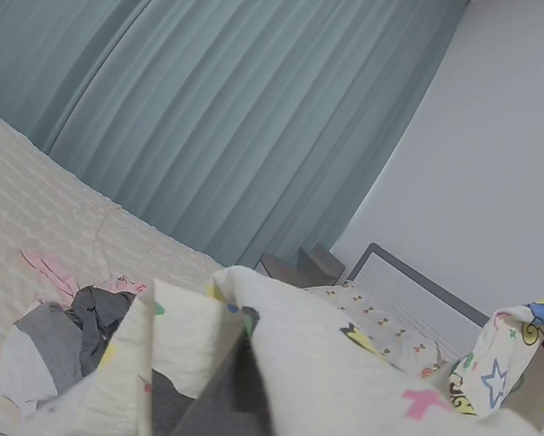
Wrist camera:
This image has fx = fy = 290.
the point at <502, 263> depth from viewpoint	0.909m.
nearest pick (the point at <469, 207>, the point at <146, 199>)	The point at <469, 207>.
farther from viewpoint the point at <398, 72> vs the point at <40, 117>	The point at <398, 72>.
